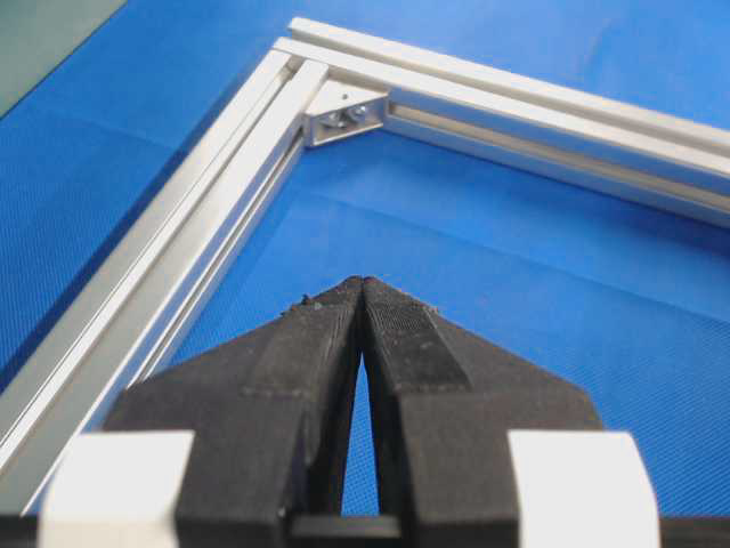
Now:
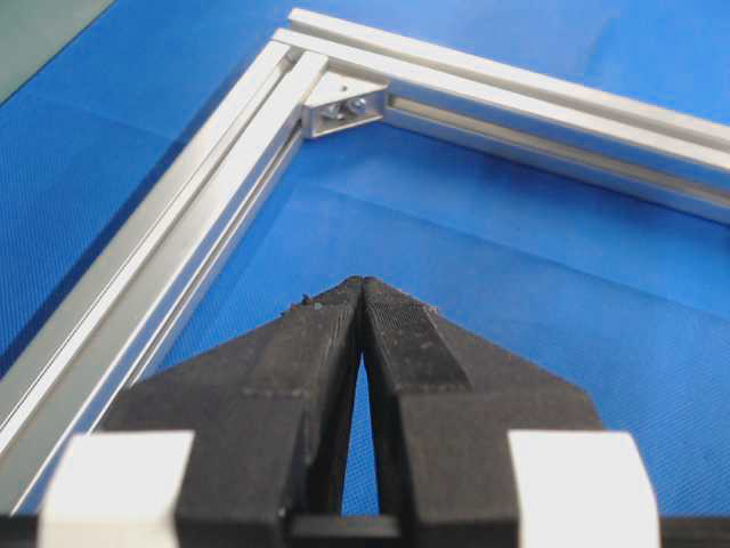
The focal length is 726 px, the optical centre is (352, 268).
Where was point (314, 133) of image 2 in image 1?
[315, 141]
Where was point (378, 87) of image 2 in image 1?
[378, 95]
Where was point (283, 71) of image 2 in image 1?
[283, 80]
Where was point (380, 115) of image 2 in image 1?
[380, 123]
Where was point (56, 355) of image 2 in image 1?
[59, 365]
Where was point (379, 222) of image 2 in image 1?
[380, 229]
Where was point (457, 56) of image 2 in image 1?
[457, 64]
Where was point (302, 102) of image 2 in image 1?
[303, 110]
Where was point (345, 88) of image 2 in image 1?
[345, 96]
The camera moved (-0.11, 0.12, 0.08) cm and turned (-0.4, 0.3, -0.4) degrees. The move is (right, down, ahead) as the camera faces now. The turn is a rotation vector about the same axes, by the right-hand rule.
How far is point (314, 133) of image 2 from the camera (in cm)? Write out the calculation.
Match in image 1: (315, 141)
Lens distortion: small
Corrected for the turn = (315, 141) rotated by (0.4, -0.3, 0.4) degrees = (312, 135)
Disparity in x = 312 − 314 = -2 px, too small to triangulate
Estimated depth ≈ 29.9 cm
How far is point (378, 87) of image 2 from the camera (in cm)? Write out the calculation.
Match in image 1: (378, 95)
Lens distortion: small
Corrected for the turn = (378, 95) rotated by (0.4, -0.3, 0.4) degrees = (375, 90)
Disparity in x = 375 − 378 = -3 px, too small to triangulate
Estimated depth ≈ 29.4 cm
